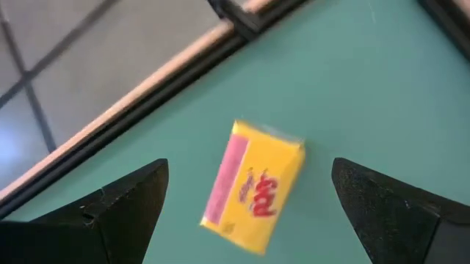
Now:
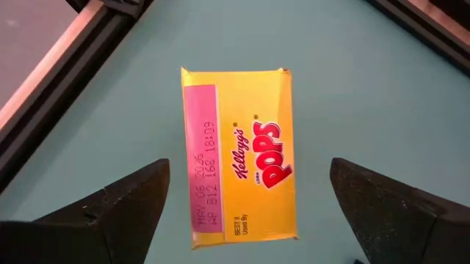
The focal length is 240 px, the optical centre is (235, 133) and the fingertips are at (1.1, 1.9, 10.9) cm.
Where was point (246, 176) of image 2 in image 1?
[244, 202]
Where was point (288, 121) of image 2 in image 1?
[287, 182]
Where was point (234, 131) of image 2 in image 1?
[249, 172]
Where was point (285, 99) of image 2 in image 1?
[290, 167]
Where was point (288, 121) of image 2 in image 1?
[287, 182]
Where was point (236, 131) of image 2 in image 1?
[249, 173]
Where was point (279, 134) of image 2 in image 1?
[276, 187]
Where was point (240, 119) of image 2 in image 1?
[255, 166]
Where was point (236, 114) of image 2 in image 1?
[254, 163]
